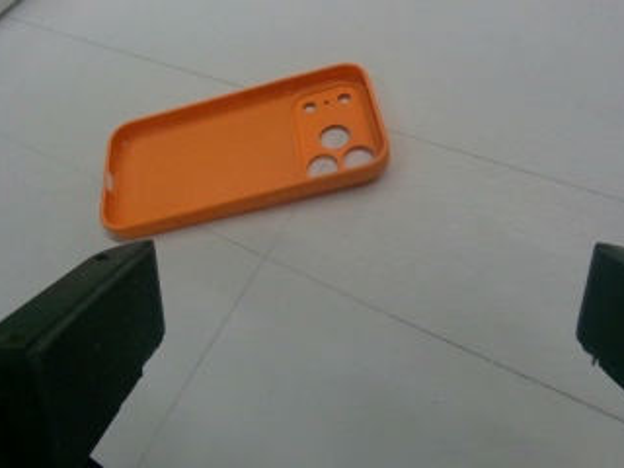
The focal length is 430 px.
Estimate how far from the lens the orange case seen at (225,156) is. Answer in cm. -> 23.6
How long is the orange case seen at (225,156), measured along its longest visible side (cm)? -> 15.7
